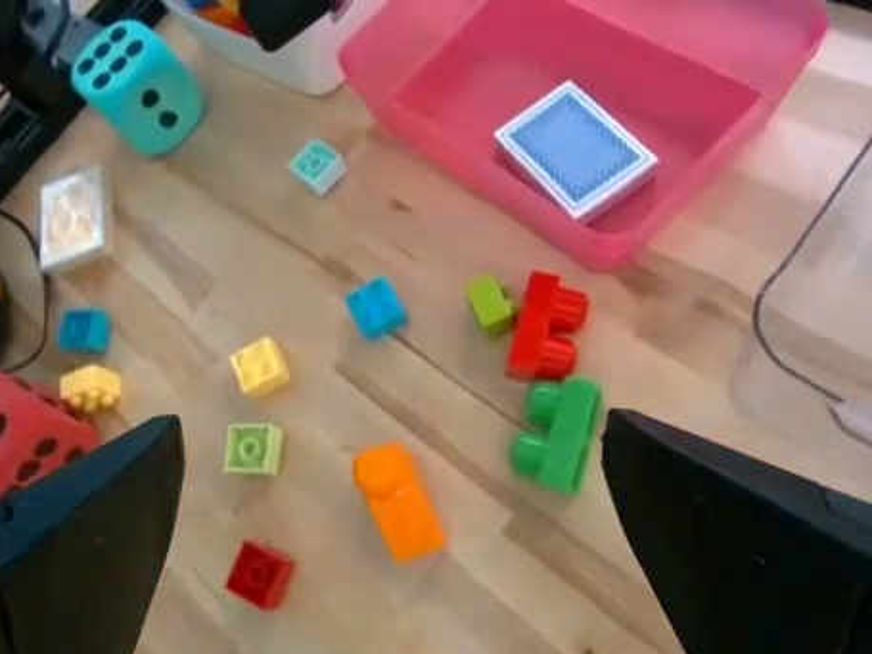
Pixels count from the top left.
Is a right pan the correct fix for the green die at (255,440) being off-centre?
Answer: no
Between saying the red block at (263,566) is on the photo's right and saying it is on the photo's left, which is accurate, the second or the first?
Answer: the second
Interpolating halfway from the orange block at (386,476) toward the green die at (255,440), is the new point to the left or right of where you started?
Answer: left
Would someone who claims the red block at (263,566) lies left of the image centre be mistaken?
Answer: no
